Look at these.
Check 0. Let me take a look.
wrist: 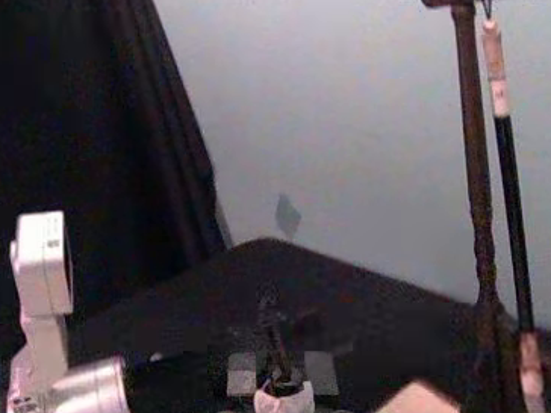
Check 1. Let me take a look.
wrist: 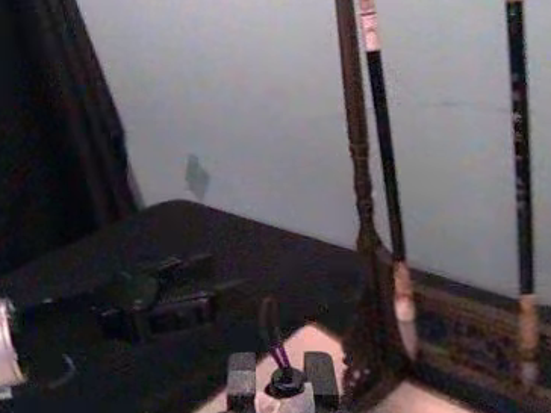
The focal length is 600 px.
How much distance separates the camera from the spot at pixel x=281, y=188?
74.9 cm
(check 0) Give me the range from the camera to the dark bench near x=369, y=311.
68.1 cm
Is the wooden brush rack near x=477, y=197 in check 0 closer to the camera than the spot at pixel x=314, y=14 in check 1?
yep
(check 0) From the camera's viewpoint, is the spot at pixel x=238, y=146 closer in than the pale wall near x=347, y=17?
nope
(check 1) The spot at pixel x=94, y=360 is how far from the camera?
57.5 cm
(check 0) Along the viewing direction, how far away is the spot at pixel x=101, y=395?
37.4 cm
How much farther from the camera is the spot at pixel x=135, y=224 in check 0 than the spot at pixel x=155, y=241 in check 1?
20.3 cm
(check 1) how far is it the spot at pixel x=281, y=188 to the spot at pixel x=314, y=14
23.5 cm
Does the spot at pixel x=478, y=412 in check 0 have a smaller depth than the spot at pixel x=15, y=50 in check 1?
yep
